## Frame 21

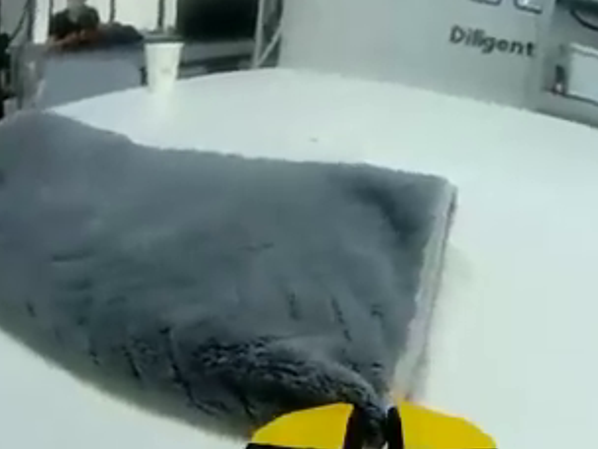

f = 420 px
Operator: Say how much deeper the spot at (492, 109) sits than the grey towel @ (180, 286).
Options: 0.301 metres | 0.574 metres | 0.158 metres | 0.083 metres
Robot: 0.574 metres
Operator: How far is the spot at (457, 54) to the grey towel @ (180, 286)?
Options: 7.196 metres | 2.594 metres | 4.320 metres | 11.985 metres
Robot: 2.594 metres
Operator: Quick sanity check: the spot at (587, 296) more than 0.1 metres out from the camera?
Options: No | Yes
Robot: Yes
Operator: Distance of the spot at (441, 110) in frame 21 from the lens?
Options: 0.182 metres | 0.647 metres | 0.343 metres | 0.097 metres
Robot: 0.647 metres
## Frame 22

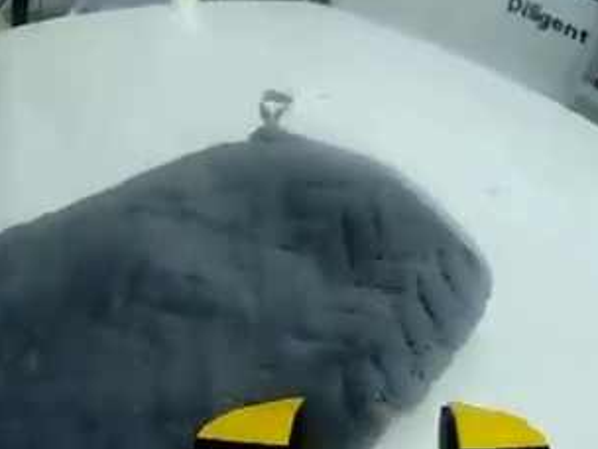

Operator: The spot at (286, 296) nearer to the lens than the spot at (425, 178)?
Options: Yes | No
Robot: Yes
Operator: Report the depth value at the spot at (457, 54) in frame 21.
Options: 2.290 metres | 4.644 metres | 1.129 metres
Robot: 2.290 metres
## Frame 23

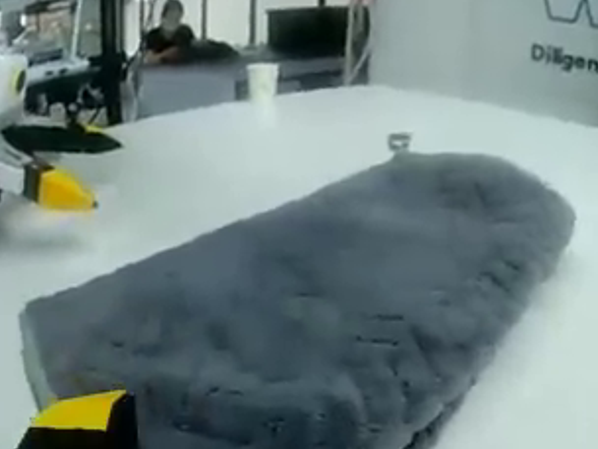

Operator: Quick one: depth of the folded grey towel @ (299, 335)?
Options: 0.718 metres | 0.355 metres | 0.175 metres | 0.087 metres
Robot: 0.175 metres
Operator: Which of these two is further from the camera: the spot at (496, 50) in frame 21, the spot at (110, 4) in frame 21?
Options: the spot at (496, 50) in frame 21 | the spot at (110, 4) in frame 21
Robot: the spot at (110, 4) in frame 21
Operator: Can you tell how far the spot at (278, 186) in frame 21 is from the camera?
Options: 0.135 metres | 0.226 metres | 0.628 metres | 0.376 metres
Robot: 0.226 metres
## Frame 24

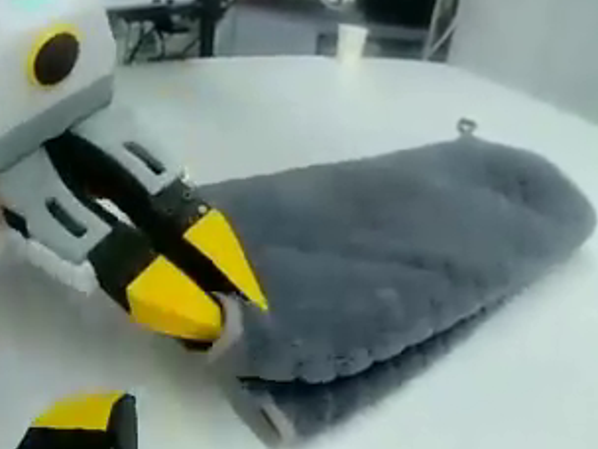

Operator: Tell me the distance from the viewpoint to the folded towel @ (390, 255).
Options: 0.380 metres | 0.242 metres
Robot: 0.242 metres
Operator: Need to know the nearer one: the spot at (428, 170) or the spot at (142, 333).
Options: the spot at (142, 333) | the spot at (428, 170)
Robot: the spot at (142, 333)
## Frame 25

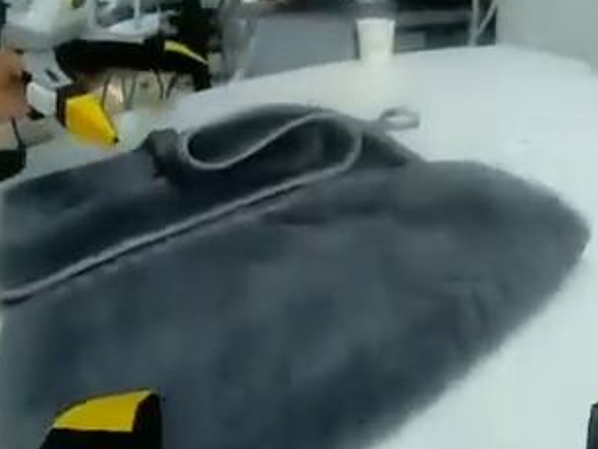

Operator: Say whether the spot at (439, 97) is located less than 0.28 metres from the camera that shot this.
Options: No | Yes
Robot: No
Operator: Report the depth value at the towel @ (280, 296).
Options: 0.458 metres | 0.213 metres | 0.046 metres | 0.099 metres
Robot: 0.213 metres
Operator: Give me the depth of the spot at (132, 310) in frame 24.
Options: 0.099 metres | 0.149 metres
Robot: 0.149 metres
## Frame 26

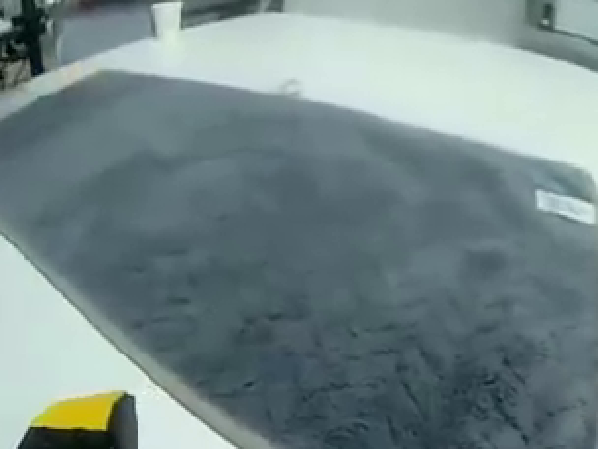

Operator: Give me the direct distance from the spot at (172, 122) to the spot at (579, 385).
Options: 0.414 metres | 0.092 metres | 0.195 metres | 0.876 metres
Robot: 0.414 metres
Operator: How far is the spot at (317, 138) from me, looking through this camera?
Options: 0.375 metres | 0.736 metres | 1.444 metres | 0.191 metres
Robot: 0.375 metres
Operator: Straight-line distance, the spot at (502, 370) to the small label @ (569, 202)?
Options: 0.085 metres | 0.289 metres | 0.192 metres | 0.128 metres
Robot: 0.192 metres
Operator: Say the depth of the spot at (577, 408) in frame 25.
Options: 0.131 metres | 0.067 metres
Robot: 0.131 metres
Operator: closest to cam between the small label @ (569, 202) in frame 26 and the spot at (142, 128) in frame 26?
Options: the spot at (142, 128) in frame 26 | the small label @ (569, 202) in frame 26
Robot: the small label @ (569, 202) in frame 26
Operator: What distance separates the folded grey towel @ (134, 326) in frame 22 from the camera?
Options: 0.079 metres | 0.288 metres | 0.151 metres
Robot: 0.151 metres
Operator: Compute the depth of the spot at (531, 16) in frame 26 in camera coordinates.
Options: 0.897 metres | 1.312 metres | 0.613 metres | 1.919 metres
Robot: 1.919 metres
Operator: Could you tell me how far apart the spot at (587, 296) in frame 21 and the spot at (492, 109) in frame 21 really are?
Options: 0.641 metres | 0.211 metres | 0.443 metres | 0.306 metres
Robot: 0.641 metres
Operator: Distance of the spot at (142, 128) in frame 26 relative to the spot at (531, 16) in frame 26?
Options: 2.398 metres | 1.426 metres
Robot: 2.398 metres
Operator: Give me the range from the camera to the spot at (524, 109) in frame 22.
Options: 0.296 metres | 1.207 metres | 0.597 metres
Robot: 0.597 metres
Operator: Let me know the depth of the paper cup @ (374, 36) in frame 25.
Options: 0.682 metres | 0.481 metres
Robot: 0.682 metres
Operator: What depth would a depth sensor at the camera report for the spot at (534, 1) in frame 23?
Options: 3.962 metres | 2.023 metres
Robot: 2.023 metres
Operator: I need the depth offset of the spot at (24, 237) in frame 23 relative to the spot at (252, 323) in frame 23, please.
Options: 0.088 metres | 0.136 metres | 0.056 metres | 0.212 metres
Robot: 0.136 metres
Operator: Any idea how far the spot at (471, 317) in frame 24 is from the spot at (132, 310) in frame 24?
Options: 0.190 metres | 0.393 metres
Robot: 0.190 metres
